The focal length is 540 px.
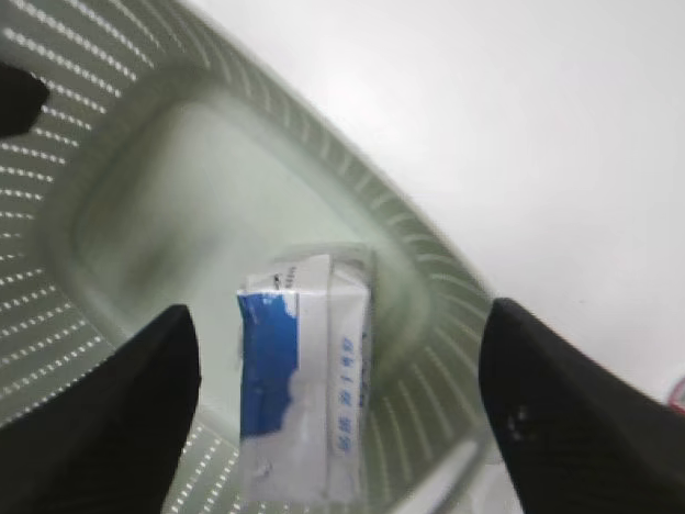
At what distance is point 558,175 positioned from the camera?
1.032ft

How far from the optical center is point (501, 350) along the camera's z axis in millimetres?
109

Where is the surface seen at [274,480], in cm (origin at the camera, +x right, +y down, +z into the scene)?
(-2.1, 6.8, 16.9)

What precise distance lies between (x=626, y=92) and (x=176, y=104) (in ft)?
0.86

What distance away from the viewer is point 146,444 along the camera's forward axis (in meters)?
0.09

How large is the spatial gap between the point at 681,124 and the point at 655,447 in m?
0.30

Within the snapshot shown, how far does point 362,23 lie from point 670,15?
17.5 centimetres

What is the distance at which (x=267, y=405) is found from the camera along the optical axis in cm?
16.7

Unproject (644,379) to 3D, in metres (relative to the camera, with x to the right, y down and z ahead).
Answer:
(0.177, 0.072, 0.320)

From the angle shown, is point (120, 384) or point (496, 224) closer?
point (120, 384)

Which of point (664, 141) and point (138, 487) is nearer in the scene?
point (138, 487)

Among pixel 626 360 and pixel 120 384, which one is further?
pixel 626 360

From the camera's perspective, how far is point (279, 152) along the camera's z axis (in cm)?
31.6

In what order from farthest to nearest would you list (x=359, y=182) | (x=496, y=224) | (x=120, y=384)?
(x=496, y=224), (x=359, y=182), (x=120, y=384)

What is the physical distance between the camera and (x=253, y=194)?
1.055ft

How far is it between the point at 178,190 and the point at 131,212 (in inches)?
1.25

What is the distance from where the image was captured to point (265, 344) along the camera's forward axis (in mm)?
165

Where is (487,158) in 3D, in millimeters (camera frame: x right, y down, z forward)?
(86, -58, 317)

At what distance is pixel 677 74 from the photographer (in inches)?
12.00

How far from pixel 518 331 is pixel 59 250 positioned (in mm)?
295

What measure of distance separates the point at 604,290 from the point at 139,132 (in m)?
0.29

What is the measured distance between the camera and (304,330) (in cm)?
16.4

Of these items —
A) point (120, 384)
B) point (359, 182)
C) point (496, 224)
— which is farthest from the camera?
point (496, 224)
